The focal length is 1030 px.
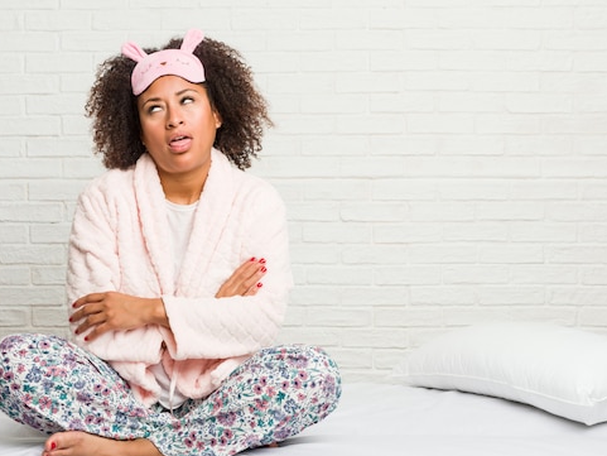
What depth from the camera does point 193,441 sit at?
2142mm

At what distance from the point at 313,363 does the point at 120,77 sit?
952 millimetres

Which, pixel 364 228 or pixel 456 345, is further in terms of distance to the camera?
pixel 364 228

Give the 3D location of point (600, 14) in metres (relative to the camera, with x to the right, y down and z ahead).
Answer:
(0.98, -0.71, 3.44)

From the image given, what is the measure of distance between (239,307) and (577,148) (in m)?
1.61

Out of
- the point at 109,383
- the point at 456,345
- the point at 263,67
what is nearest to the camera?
the point at 109,383

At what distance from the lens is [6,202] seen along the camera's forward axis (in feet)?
11.4

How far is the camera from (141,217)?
2.43 metres

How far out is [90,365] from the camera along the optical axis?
2.22 metres

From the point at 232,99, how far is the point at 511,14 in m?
1.22

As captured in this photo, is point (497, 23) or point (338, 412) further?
point (497, 23)

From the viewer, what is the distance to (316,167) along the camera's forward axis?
344 centimetres

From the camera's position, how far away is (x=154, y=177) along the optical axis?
2496 mm

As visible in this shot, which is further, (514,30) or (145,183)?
(514,30)

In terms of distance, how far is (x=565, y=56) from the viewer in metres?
3.44

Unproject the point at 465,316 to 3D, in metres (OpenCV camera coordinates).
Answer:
(0.54, 0.30, 3.48)

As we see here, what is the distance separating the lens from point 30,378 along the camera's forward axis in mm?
2078

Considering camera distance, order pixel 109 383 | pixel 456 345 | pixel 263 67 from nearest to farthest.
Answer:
1. pixel 109 383
2. pixel 456 345
3. pixel 263 67

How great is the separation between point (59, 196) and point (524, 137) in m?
1.56

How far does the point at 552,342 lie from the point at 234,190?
0.85 metres

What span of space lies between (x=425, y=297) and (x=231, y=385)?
143cm

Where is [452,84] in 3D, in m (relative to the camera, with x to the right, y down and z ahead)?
(0.49, -0.48, 3.44)

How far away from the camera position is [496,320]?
3.47 m
